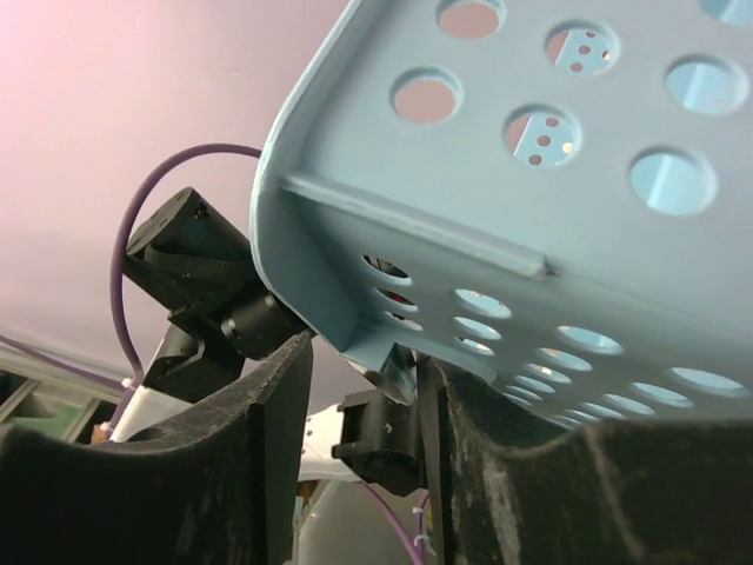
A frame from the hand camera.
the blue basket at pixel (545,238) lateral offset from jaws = right 1.2 inches
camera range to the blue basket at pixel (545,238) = 2.6 inches
